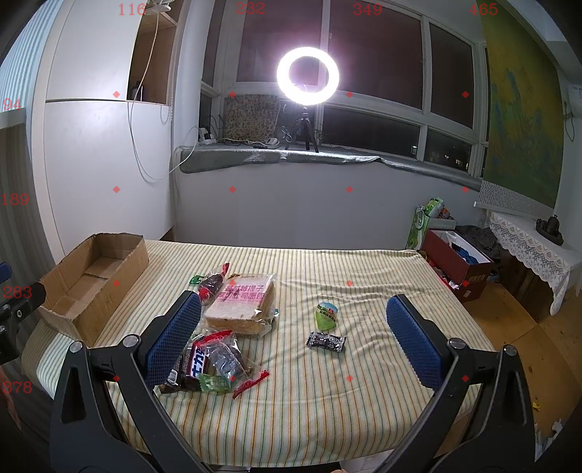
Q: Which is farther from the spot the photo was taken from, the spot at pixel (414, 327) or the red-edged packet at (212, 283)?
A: red-edged packet at (212, 283)
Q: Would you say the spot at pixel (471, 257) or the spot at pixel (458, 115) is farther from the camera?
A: spot at pixel (458, 115)
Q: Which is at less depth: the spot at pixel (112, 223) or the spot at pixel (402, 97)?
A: spot at pixel (112, 223)
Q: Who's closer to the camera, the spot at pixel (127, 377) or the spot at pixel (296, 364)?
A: spot at pixel (127, 377)
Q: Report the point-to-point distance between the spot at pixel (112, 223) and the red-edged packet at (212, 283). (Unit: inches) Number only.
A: 16.5
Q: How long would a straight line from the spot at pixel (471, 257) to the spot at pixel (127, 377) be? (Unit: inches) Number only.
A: 40.7
